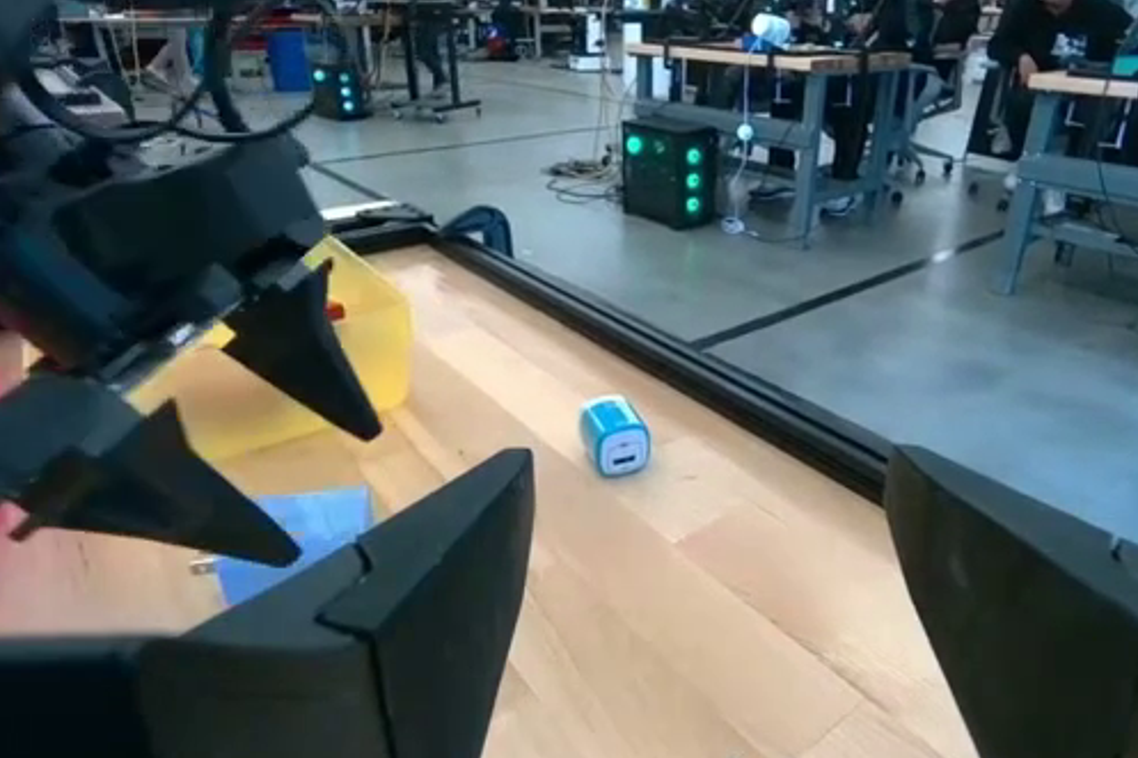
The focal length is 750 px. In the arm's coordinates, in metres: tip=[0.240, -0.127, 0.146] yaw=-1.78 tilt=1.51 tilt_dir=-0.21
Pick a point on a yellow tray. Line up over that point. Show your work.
Yellow tray: at (243, 417)
Where the gripper would land: below the picture
Gap right in the picture ≈ -0.230 m
Gap up in the picture ≈ 0.256 m
Picture right, in the arm's axes = (cos(yaw), sin(yaw)) = (cos(-1.78), sin(-1.78)) = (-0.208, -0.978)
Picture up, in the arm's axes = (-sin(yaw), cos(yaw)) = (0.978, -0.208)
Move = gap right × picture right + gap up × picture up = -0.230 × (-0.208, -0.978) + 0.256 × (0.978, -0.208) = (0.298, 0.172) m
Target = tip + move = (0.240, -0.127) + (0.298, 0.172) = (0.538, 0.045) m
Length of the move = √(0.298² + 0.172²) = 0.344 m
Lined up already (within 0.02 m)? 0.344 ≥ 0.02, so no
